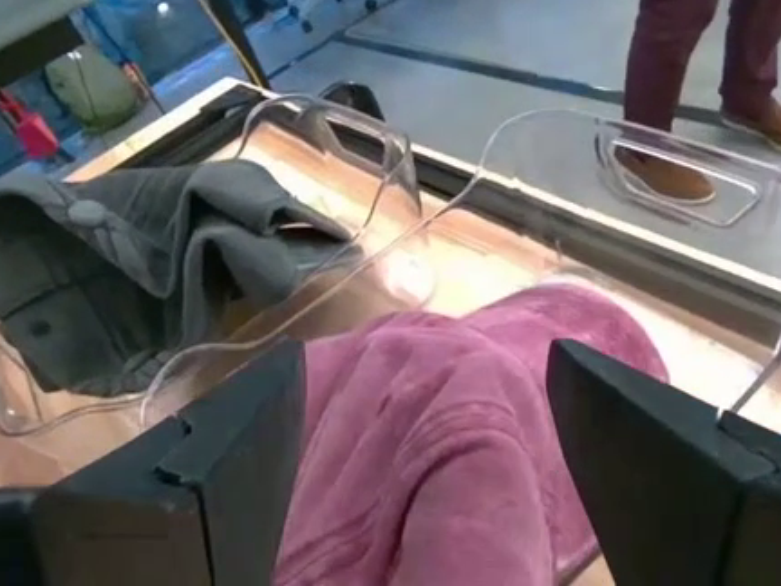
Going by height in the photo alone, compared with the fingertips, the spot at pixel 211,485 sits lower.
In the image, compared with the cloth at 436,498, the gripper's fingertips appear higher.
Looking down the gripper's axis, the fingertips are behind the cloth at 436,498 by 2.1 centimetres.
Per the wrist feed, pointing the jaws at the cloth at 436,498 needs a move down.
